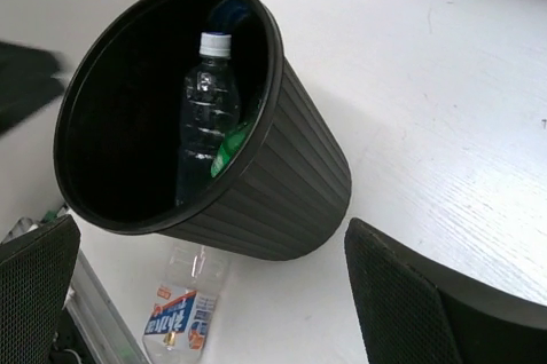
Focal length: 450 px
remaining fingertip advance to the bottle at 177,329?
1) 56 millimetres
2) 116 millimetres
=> 2) 116 millimetres
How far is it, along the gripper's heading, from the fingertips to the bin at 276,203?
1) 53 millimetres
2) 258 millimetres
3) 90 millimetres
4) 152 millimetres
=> 4) 152 millimetres
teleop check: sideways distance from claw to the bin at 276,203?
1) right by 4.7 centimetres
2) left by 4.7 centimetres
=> 1) right by 4.7 centimetres
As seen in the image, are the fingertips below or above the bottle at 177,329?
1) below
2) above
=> 2) above
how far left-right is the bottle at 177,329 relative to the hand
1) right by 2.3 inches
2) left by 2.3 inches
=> 2) left by 2.3 inches
